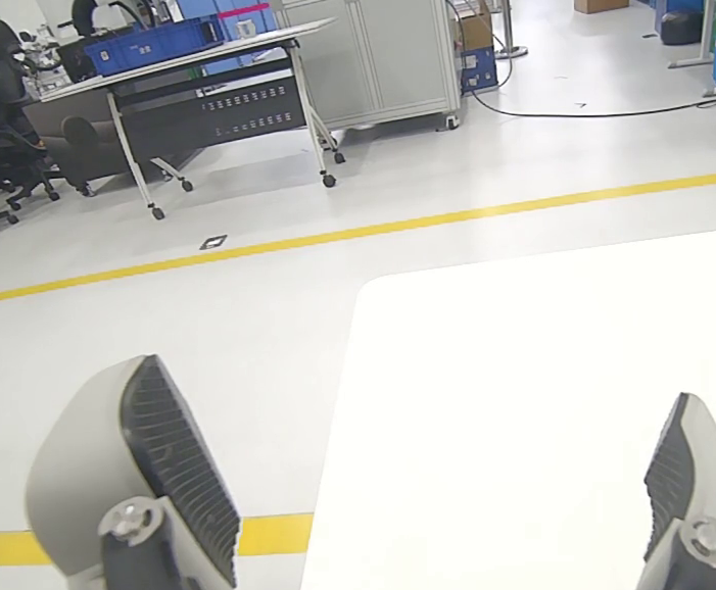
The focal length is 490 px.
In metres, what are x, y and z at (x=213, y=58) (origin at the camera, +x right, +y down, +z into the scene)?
(-0.672, -1.112, 2.622)

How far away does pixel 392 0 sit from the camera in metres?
2.890

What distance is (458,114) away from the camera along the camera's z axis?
10.785 feet

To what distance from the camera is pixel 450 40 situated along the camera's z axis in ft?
9.831

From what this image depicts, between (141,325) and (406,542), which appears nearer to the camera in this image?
(406,542)

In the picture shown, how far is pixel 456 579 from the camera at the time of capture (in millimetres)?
260

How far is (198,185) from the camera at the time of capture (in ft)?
10.893

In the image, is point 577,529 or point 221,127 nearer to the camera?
point 577,529

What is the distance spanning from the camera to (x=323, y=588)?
0.921 feet

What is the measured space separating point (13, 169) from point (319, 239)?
9.936ft

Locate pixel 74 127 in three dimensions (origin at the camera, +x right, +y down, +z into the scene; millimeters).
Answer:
(-1752, -1028, 3471)

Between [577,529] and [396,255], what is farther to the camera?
[396,255]

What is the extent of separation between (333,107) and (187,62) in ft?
2.959

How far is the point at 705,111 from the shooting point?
2.451 metres

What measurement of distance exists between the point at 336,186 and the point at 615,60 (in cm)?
241.5

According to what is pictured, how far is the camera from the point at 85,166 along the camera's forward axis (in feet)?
11.961

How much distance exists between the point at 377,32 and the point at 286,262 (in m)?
1.616

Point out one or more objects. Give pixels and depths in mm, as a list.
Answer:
- table (622, 327): 381 mm
